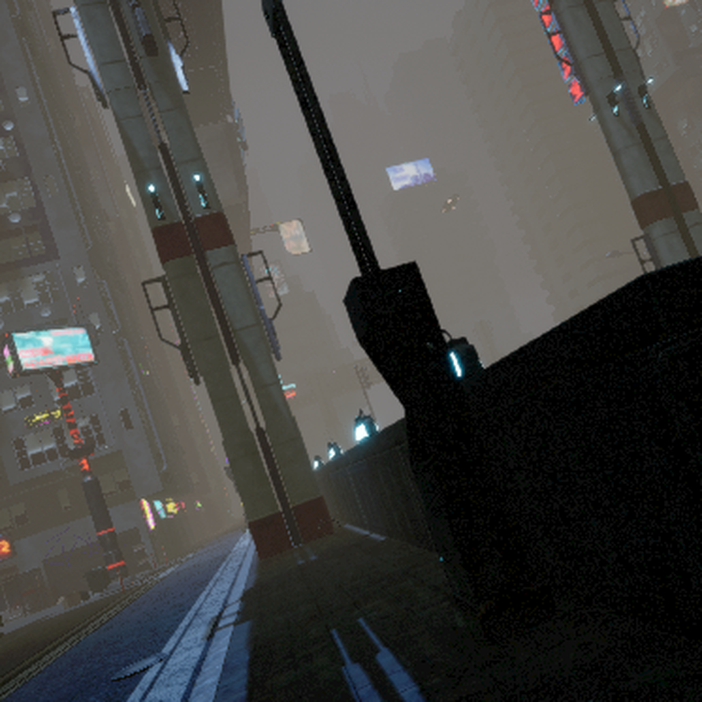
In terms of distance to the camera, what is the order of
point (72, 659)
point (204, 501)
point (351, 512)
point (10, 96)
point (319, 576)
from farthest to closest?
point (204, 501) > point (10, 96) > point (351, 512) > point (72, 659) > point (319, 576)

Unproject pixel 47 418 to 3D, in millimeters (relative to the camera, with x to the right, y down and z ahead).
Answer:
(-17039, 4042, 35066)

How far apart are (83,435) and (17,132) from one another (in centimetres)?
1898

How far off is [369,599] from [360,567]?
2.55 metres

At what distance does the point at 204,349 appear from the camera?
58.1 feet

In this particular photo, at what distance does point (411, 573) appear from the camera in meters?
7.75

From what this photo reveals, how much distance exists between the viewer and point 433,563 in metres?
7.82

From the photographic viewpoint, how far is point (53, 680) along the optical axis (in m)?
9.59

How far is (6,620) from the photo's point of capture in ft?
107

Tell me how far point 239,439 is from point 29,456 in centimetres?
2318

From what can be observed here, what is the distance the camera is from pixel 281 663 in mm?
5786

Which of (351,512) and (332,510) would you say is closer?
(351,512)

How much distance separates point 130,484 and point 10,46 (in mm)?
28109

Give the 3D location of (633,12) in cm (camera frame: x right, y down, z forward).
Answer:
(3206, -3779, 6940)

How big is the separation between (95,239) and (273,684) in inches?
1727

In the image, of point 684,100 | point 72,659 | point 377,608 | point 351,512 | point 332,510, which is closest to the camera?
point 377,608

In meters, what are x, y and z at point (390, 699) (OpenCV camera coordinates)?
(0.28, 2.41, 3.95)

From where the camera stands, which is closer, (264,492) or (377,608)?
(377,608)

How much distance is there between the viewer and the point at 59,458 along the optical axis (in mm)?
34837

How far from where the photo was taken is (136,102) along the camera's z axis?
63.3 ft

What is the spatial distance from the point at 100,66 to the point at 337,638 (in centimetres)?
1910

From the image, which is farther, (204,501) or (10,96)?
(204,501)

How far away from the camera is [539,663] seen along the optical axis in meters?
3.64
